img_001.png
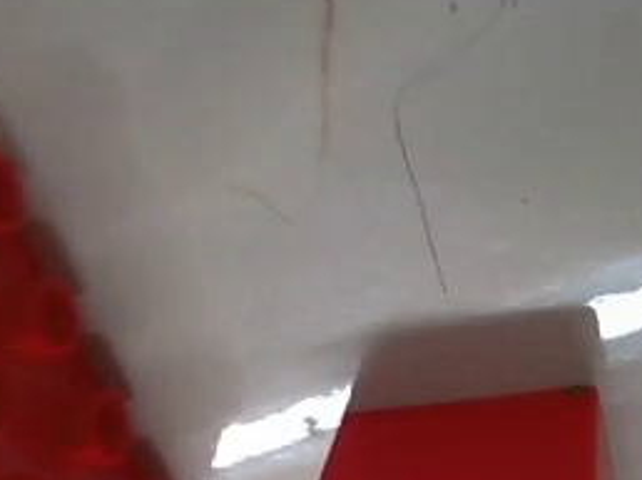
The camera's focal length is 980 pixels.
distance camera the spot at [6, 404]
10.6 centimeters
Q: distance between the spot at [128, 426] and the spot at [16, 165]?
3.5 centimeters
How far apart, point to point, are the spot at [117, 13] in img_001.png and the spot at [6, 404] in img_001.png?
4.3 centimeters
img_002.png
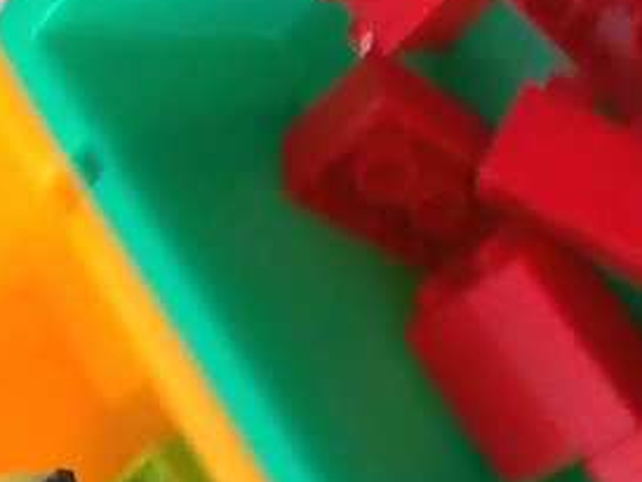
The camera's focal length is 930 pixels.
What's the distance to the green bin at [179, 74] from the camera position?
19.4 centimeters
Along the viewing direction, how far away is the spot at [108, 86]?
17.6 centimeters
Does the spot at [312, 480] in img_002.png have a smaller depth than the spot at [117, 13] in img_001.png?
nope
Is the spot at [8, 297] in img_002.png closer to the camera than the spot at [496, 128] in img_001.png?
nope
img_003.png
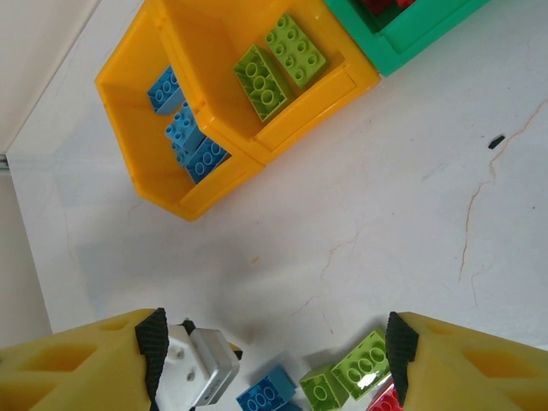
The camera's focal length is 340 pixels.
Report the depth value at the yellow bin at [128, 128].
35.5 centimeters
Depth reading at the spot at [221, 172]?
31.4 centimeters
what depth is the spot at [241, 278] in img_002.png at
17.0 centimeters
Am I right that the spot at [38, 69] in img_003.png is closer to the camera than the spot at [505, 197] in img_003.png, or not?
nope
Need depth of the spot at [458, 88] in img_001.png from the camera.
9.8 centimeters
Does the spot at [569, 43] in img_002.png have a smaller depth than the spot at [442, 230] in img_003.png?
yep
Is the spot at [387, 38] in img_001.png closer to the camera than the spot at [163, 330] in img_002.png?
yep
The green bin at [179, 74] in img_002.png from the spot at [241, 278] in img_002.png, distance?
5.0 centimeters
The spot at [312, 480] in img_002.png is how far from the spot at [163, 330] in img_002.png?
3.8 centimeters
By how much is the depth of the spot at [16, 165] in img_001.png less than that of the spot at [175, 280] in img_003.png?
32.6 centimeters
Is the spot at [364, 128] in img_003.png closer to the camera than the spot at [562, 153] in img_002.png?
nope
